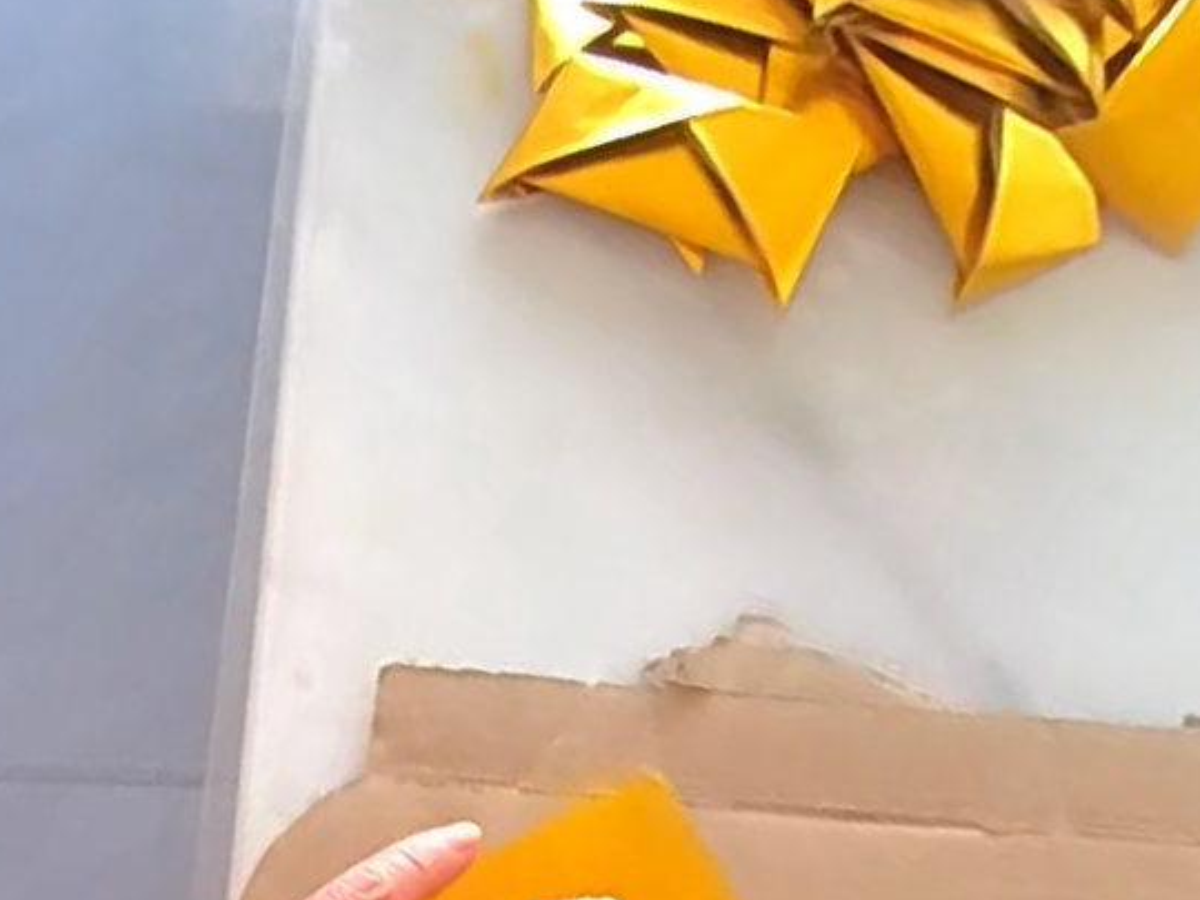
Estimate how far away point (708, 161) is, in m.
0.465
